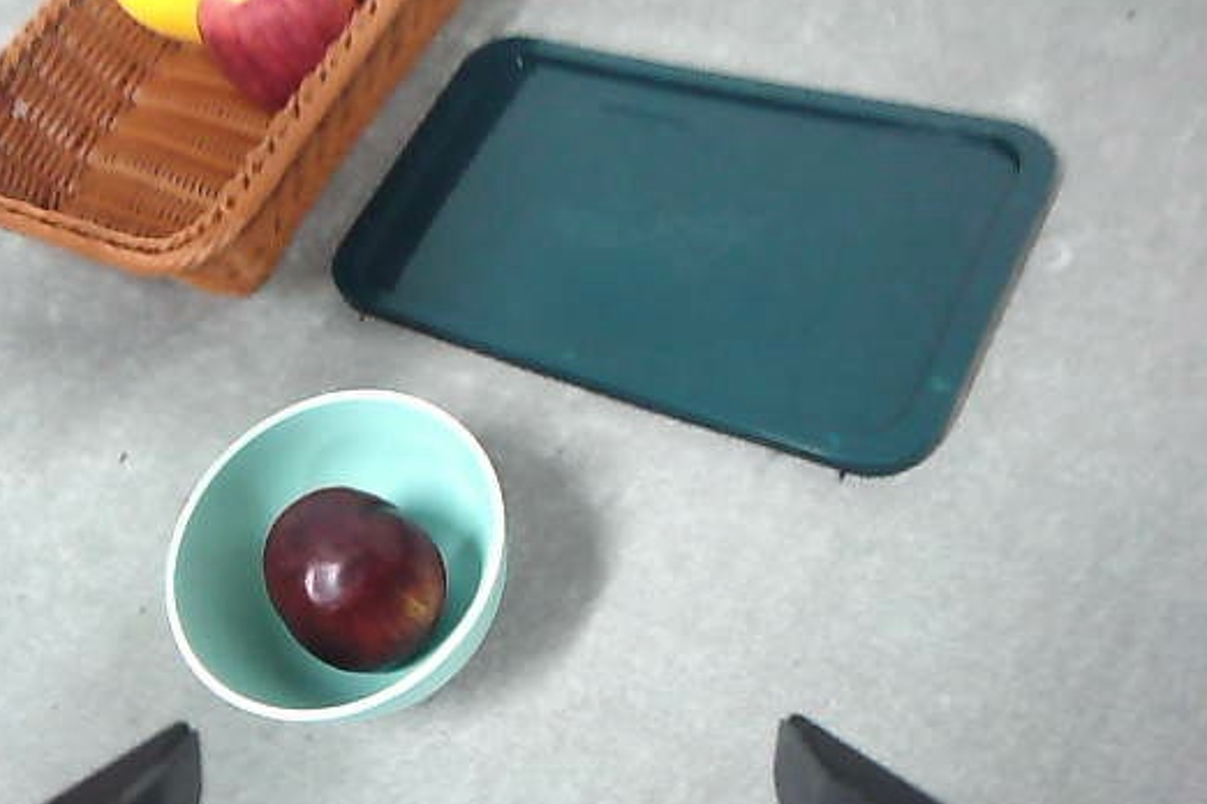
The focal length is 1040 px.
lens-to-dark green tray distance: 42.7 cm
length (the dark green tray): 27.0 cm
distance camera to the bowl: 38.9 cm
